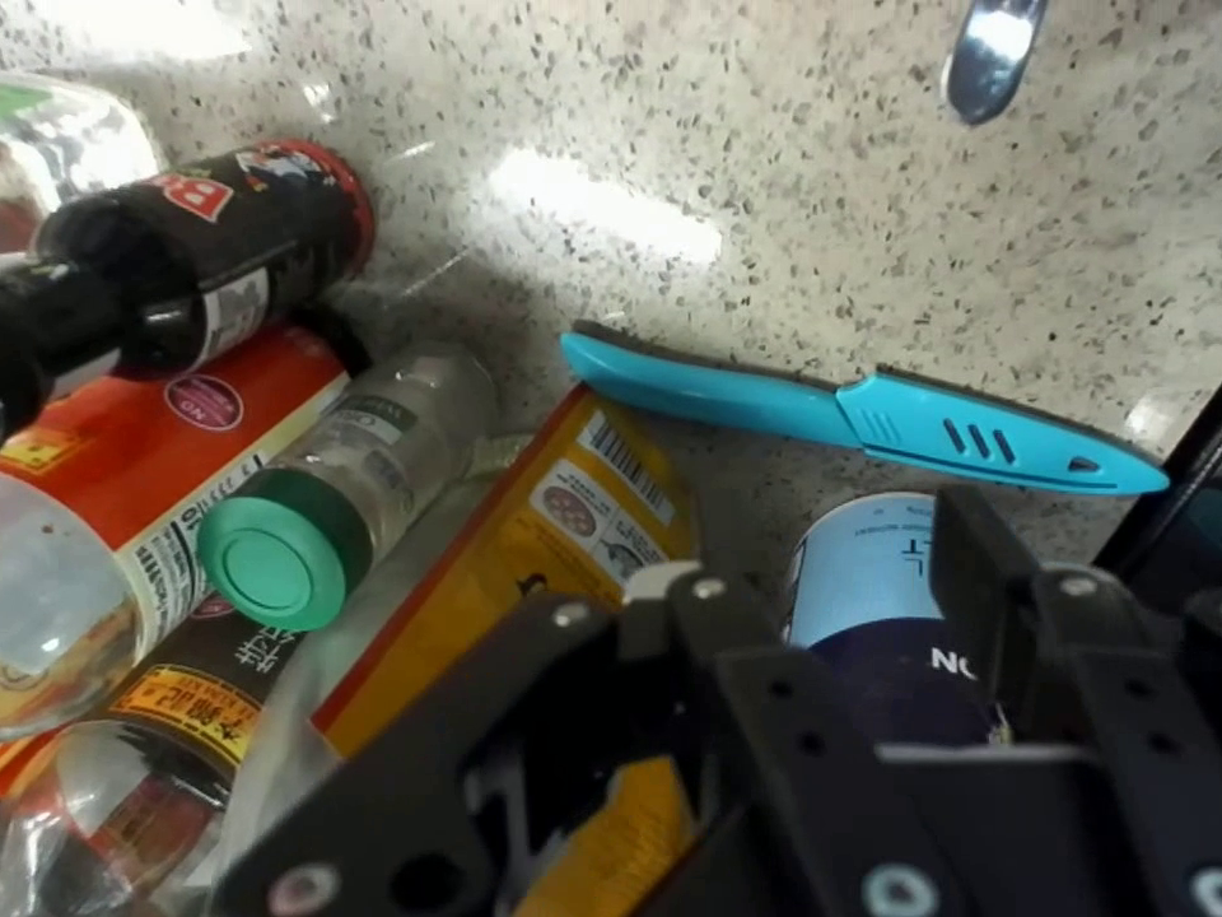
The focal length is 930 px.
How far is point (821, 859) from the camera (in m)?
0.073
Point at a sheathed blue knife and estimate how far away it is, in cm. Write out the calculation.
Position in the image: (899, 415)
Edge pixels: (562, 346), (1161, 471)
Apparent size = sqrt((1161 - 562)**2 + (471 - 346)**2) = 612 px
True size ~ 19.4 cm
Distance = focal length * true size / apparent size = 930 * 19.4 / 612 = 29.5 cm
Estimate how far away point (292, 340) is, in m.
0.304
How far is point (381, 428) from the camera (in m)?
0.270
